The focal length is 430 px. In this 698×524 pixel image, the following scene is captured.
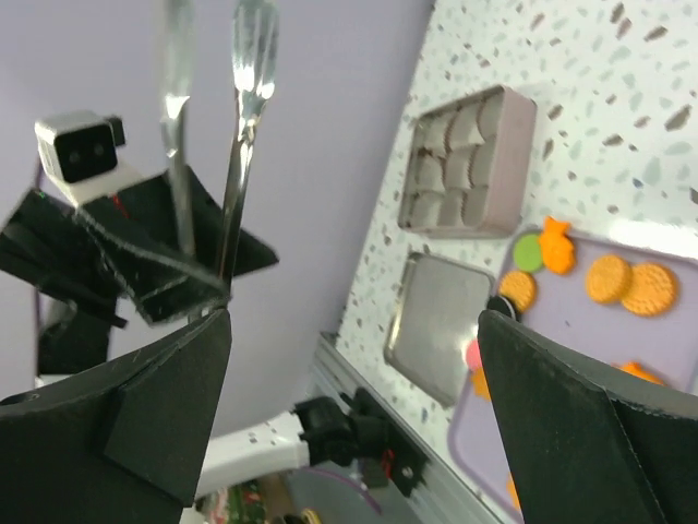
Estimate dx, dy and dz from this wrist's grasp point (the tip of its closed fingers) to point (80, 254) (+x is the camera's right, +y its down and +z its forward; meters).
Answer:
(-0.229, -0.029, 0.204)

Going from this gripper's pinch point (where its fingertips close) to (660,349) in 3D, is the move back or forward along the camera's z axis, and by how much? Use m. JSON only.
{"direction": "forward", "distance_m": 0.217}

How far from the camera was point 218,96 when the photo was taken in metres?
0.693

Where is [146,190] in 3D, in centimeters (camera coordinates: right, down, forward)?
(-15.9, -5.9, 32.0)

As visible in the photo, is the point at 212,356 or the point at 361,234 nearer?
the point at 212,356

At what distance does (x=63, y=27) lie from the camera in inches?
22.89

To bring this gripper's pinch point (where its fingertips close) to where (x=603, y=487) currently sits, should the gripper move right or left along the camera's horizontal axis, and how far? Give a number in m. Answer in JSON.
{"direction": "right", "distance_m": 0.045}

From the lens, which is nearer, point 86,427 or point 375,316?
point 86,427

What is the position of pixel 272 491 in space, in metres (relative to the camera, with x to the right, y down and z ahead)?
(-0.180, 0.468, 0.894)

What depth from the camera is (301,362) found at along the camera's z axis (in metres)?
0.917

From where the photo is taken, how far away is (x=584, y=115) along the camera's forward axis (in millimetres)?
473

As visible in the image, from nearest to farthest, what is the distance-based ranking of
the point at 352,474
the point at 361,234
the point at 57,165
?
the point at 57,165
the point at 352,474
the point at 361,234

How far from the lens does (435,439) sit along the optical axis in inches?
23.00

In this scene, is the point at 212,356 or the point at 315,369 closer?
the point at 212,356

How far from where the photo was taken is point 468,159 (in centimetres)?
57.2

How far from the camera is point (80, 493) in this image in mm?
69

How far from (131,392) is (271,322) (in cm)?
78.9

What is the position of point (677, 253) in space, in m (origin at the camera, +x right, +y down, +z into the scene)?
(0.280, -0.013, 0.370)

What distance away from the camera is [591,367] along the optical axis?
9.3cm

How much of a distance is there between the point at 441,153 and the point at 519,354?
21.71 inches

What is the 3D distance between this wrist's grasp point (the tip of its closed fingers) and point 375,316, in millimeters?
618

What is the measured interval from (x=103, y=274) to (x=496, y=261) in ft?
1.430

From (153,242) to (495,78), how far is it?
0.521m

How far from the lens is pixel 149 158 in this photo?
67.5cm

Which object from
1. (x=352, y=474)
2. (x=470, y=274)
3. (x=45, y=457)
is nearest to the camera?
(x=45, y=457)

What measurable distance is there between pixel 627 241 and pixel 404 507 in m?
0.460

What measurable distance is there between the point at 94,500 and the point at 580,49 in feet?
1.947
